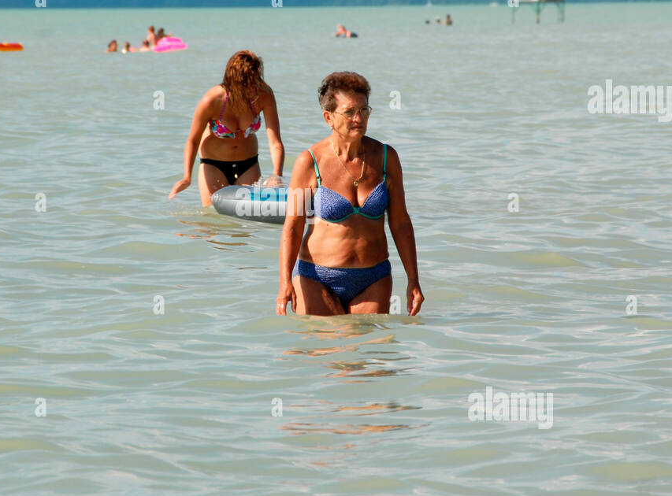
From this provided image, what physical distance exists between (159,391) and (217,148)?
5471 mm

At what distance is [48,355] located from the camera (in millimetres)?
7236

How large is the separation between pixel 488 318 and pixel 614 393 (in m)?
1.79

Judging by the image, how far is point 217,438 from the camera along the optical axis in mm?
5851

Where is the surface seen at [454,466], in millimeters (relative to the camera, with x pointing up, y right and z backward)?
(-923, 498, -5506)

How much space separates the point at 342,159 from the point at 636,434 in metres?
2.30

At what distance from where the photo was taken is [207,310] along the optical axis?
8458mm

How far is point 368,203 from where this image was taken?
23.8 ft

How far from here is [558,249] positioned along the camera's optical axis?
10.6 metres

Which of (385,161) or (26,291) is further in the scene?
(26,291)

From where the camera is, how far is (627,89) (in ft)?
97.3

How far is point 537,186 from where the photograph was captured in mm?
14108

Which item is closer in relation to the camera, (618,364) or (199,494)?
(199,494)

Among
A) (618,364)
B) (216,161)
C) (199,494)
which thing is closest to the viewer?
(199,494)

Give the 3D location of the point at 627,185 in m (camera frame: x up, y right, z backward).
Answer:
(0.68, 3.15, -14.17)

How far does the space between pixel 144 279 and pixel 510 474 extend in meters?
4.65

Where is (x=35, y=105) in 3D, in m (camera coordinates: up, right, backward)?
(2.86, -6.01, -25.66)

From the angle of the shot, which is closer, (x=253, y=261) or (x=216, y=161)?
(x=253, y=261)

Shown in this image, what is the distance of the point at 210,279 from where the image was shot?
31.0 ft

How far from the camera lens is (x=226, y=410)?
6265 mm

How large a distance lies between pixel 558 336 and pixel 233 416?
7.98ft

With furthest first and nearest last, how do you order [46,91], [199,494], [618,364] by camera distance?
[46,91]
[618,364]
[199,494]

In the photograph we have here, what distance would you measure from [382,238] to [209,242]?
12.5ft
